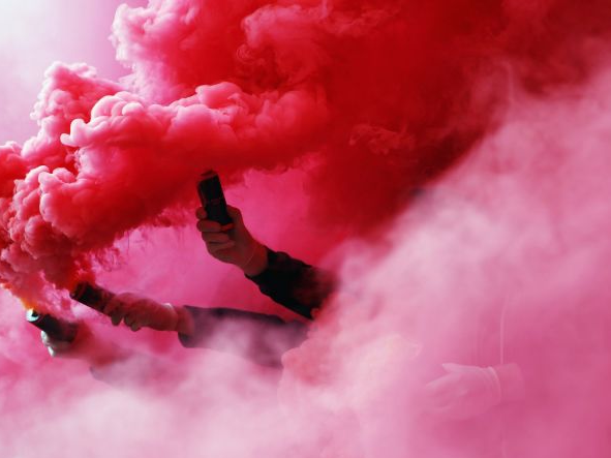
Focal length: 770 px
Question: How far from the camera would you say the black flare canister at [213, 197] is (feet)? Round it. Spell it out.
Answer: five feet

Question: Could you estimate how far the spot at [451, 291] is from the camera (feet)? Round it. Spell it out.
Answer: six feet

Question: I want to know how far the spot at [327, 218] is from the camera. Use feet. Round it. Spell it out.
Answer: six feet

Question: i need the depth for the spot at [542, 7]
Use feet. Round it. Spell it out.
Answer: five feet

